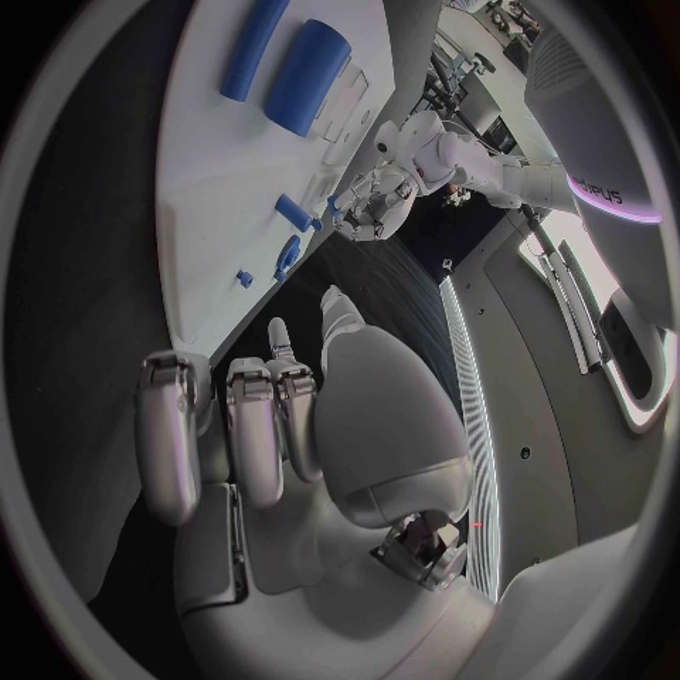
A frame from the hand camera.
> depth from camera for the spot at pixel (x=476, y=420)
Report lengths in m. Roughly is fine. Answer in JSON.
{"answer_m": 1.3}
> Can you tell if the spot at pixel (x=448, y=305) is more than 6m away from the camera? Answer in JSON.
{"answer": false}
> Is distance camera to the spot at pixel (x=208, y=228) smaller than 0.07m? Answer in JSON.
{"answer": false}
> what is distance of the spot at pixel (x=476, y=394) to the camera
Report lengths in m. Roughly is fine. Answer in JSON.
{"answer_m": 1.4}
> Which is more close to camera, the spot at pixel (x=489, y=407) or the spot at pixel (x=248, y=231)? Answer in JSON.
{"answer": "spot at pixel (x=248, y=231)"}
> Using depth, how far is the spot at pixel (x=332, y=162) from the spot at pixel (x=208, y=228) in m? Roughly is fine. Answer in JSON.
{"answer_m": 0.2}
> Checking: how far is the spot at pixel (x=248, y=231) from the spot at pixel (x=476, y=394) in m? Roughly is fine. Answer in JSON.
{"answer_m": 2.0}
